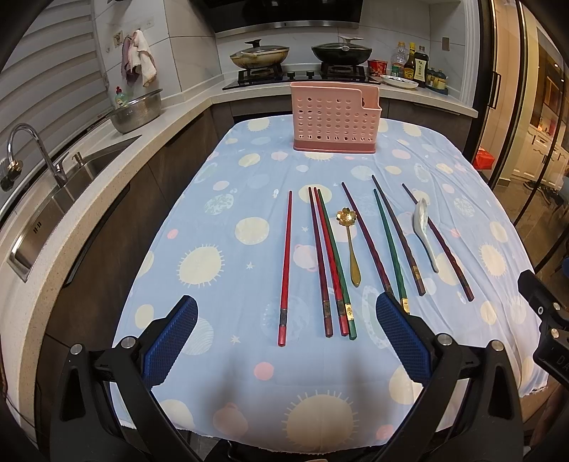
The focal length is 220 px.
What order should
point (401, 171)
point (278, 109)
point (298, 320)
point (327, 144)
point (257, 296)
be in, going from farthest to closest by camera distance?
point (278, 109) → point (327, 144) → point (401, 171) → point (257, 296) → point (298, 320)

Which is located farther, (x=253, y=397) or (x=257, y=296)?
(x=257, y=296)

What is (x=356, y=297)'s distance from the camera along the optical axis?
22.7 centimetres

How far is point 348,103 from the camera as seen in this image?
0.360 metres

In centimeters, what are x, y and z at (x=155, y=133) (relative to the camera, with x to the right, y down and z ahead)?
(-39.5, -29.5, 53.4)

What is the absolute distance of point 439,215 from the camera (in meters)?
0.298

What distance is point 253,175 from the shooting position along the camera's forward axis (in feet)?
1.319

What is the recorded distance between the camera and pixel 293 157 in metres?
0.433

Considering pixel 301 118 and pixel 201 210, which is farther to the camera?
pixel 301 118

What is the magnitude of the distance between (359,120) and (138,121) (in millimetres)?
800

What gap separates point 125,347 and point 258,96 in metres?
0.974

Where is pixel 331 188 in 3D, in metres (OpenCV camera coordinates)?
(0.078, -0.069, 0.357)

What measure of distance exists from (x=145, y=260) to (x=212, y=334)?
16.7 cm

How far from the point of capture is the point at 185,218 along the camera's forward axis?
33.6 cm

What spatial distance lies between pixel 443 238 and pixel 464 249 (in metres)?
0.042

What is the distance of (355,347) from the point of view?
0.189 metres

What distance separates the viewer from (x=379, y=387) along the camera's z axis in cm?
15.6

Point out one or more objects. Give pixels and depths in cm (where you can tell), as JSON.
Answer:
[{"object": "gold spoon", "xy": [350, 245], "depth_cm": 27.6}, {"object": "lone red chopstick", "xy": [285, 267], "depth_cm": 26.1}, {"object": "green chopstick", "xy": [391, 244], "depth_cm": 26.7}, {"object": "sink", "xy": [46, 213]}, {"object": "pink perforated utensil holder", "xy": [334, 119], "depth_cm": 39.1}, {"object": "worktop", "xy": [199, 249], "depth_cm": 29.0}]
